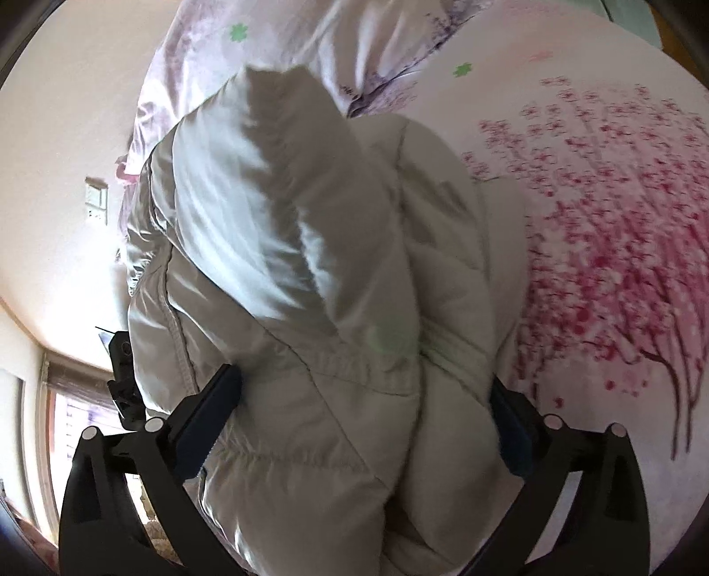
Nearer to camera: pixel <206, 79>, or pixel <548, 431>?
Answer:
Pixel <548, 431>
Is pixel <462, 146> nearer to the camera than pixel <475, 398>, or the other way round?
Answer:
Pixel <475, 398>
Is it more than 10 centimeters from the camera to pixel <504, 137>?
Answer:
Yes
How far into the scene is pixel <128, 192>, counting from the camera? (in centimetres) A rough figure will do.
Answer:
Approximately 46 centimeters
What is the depth value of pixel <508, 456>? (in centimetres) A rough figure will do.
Answer:
Approximately 7 centimeters
